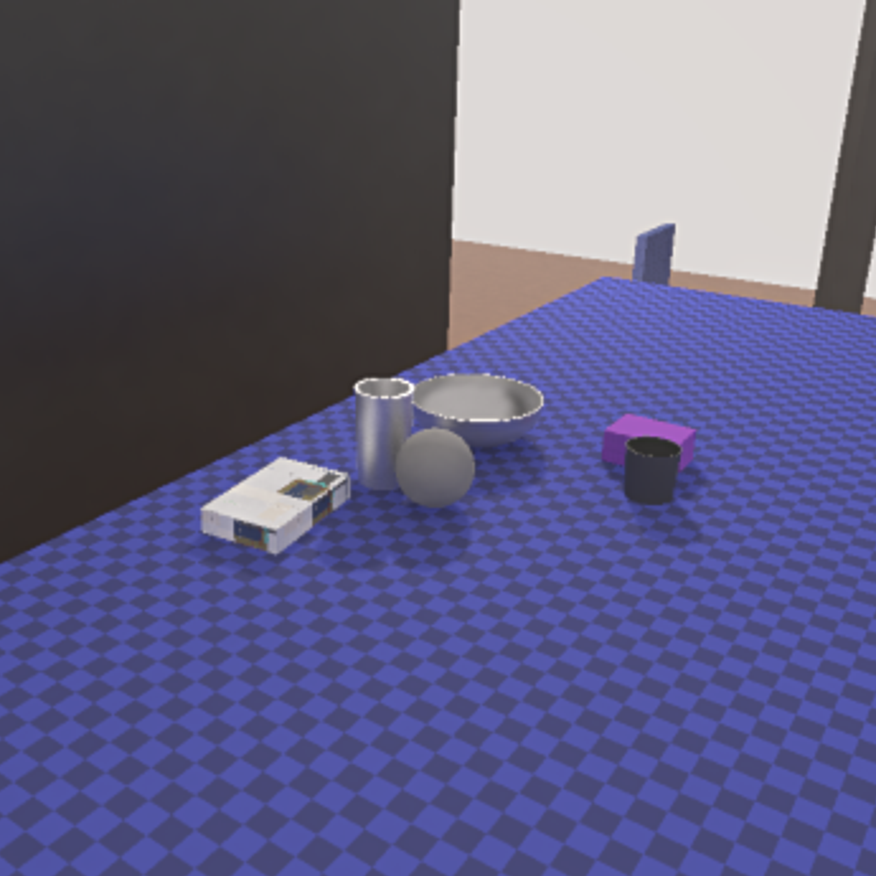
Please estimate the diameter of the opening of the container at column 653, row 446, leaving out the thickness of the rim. approximately 44 millimetres
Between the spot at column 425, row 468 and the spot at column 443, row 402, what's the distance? approximately 222 millimetres
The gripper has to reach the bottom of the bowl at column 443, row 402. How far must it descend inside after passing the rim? approximately 42 millimetres
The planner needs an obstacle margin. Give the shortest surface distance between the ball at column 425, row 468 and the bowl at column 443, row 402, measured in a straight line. approximately 52 millimetres
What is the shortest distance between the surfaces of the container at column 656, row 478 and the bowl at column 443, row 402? approximately 97 millimetres
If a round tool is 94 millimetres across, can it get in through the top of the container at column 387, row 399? no
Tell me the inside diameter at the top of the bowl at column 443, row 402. approximately 127 millimetres
